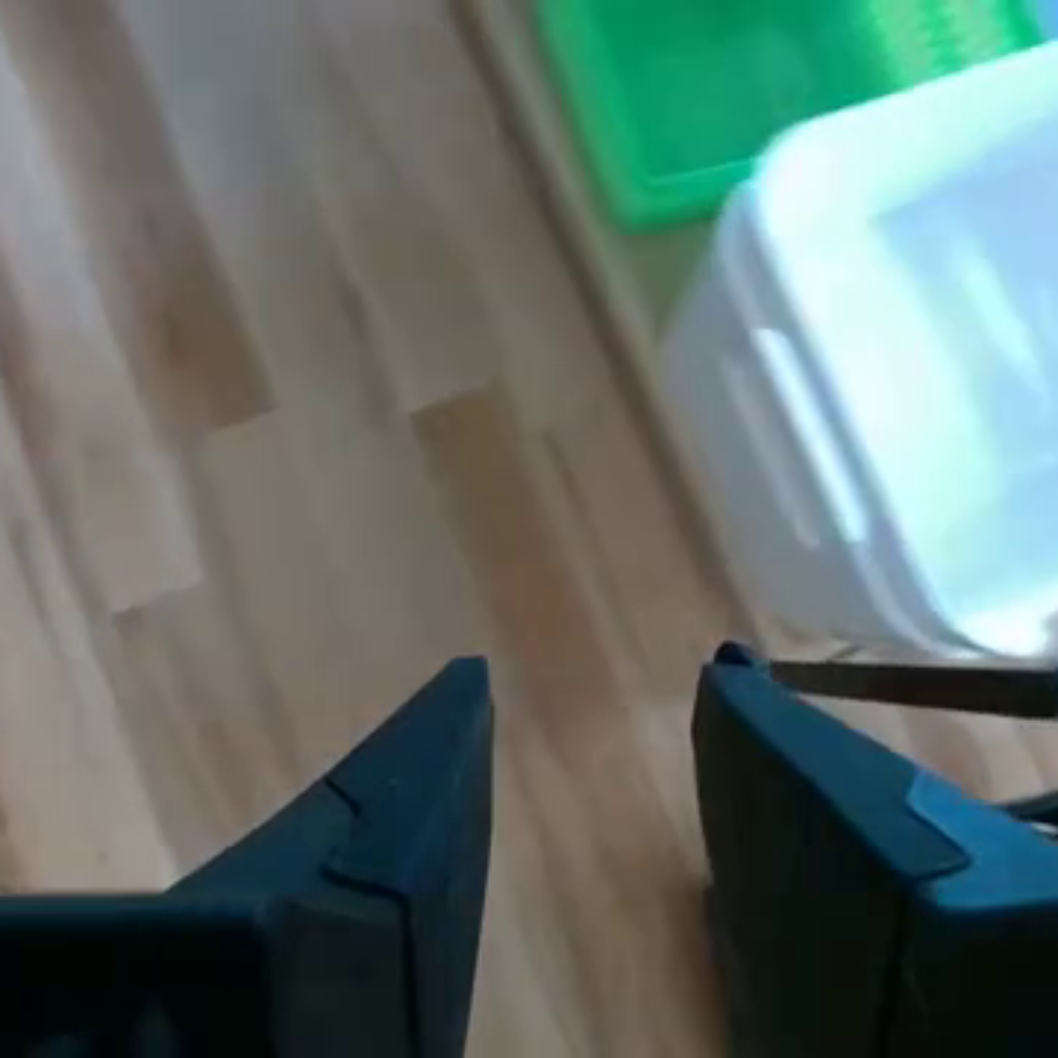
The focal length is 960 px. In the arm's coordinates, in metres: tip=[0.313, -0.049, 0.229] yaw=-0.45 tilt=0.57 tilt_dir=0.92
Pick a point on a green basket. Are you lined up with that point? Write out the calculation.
Green basket: at (697, 74)
Spot straight below the gripper: (456, 713)
Offset right in the image ~ 0.092 m
Offset up in the image ~ 0.252 m
Image right, in the arm's axes = (cos(yaw), sin(yaw)) = (cos(-0.45), sin(-0.45)) = (0.900, -0.435)
Image up, in the arm's axes = (-sin(yaw), cos(yaw)) = (0.435, 0.900)
Move = offset right * image right + offset up * image up = 0.092 * (0.900, -0.435) + 0.252 * (0.435, 0.900) = (0.192, 0.187) m
New position = tip + move = (0.313, -0.049) + (0.192, 0.187) = (0.505, 0.138) m
Distance to move = sqrt(0.192**2 + 0.187**2) = 0.268 m
Lined up (within 0.02 m)? 0.268 >= 0.02, so no
